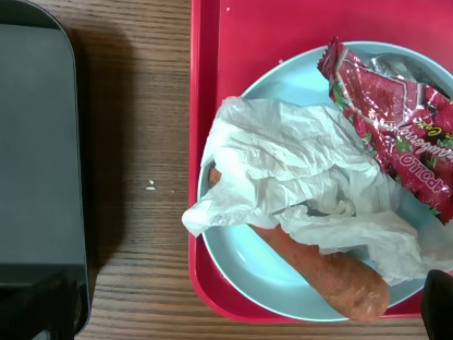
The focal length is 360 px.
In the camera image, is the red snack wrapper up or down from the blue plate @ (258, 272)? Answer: up
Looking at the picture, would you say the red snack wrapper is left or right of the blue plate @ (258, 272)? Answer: right
